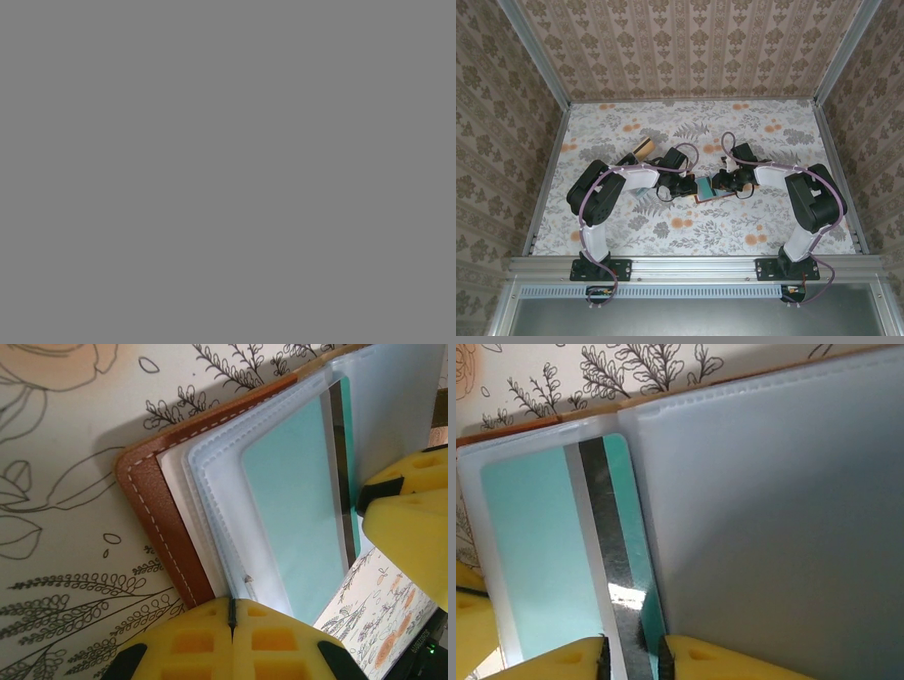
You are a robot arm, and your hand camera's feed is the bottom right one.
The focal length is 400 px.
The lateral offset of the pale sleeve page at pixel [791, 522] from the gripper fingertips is 2.9 centimeters to the right.
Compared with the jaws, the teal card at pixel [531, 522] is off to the left.
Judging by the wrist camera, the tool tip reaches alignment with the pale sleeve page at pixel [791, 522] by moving up.
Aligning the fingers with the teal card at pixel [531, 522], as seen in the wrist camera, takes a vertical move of 1.8 centimeters up.
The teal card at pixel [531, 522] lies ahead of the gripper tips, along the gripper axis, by 3.2 centimeters.
